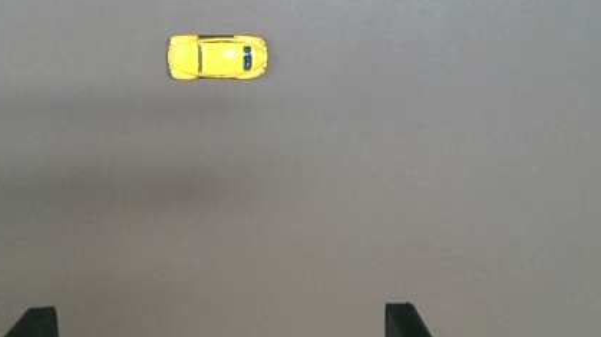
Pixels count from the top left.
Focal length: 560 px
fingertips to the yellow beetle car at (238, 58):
16.6 inches
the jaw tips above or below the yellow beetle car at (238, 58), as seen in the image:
below
